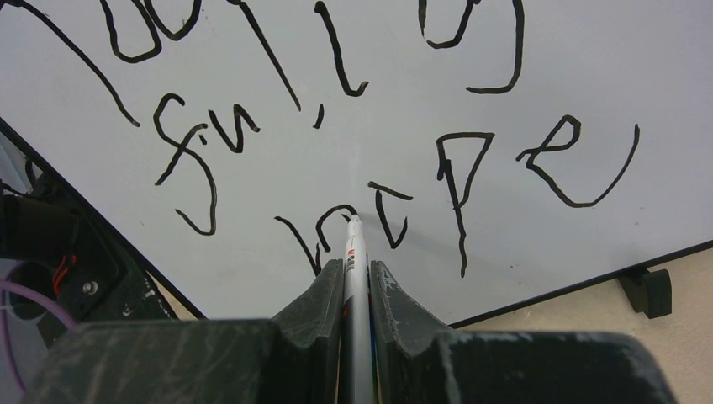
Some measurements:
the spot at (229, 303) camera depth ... 9 inches
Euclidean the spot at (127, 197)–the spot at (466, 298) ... 8 inches
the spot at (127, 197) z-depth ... 7 inches
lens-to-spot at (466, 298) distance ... 9 inches
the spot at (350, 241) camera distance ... 6 inches
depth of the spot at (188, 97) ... 6 inches
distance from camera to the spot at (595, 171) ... 7 inches
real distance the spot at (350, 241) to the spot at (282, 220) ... 2 inches
